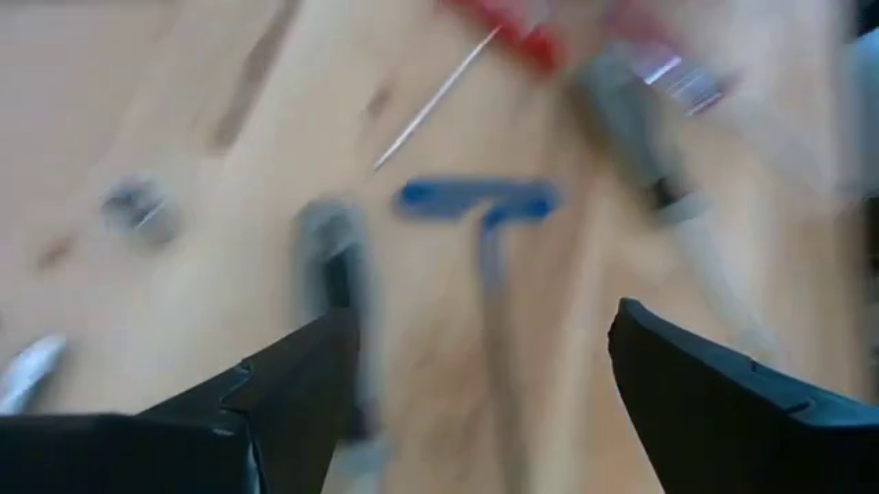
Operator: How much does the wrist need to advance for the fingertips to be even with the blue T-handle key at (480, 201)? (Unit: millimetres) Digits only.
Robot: 114
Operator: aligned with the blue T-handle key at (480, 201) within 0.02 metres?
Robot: Yes
